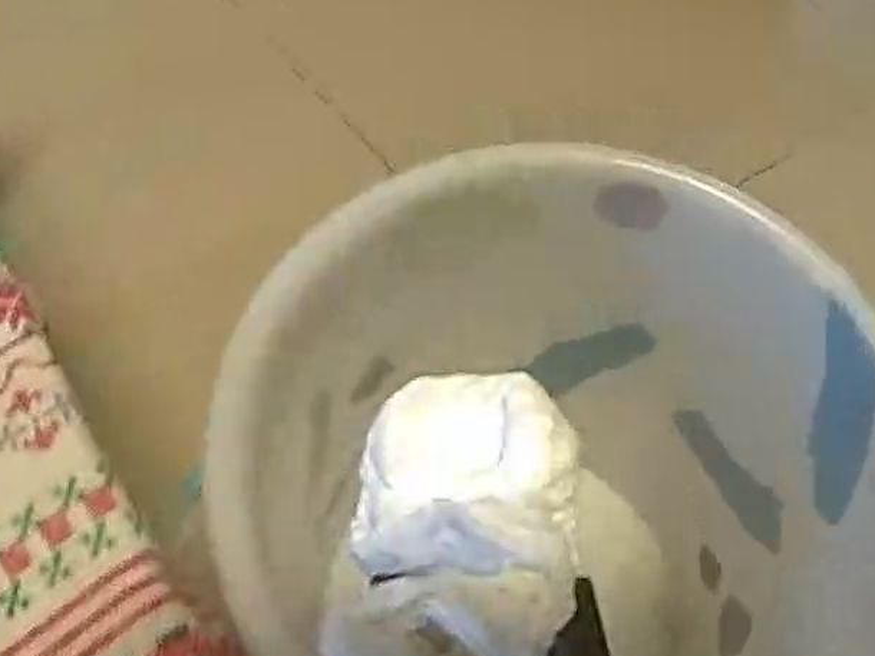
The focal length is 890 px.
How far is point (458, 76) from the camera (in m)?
0.709
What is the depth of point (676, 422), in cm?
32.6
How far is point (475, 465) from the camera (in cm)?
11.7
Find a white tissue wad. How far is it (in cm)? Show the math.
Position in the image: (446, 600)
Edge pixels: (324, 607), (551, 640)
Size in pixels = sqrt((551 - 324)**2 + (640 - 607)**2) = 229 px
Physical size ~ 2.7 cm
Depth = focal length * physical size / size in pixels = 890 * 2.7 / 229 = 10.5 cm
